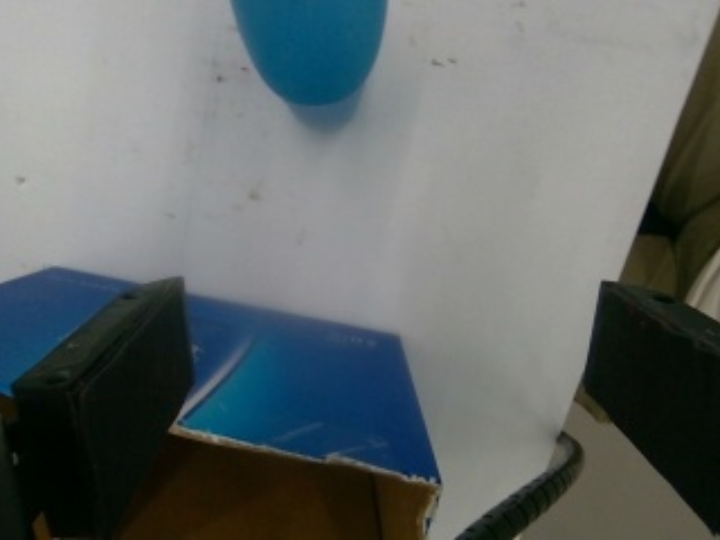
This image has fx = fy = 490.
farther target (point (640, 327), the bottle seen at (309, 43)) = the bottle seen at (309, 43)
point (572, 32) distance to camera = 31.3 centimetres
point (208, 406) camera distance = 20.1 centimetres
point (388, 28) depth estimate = 30.5 centimetres
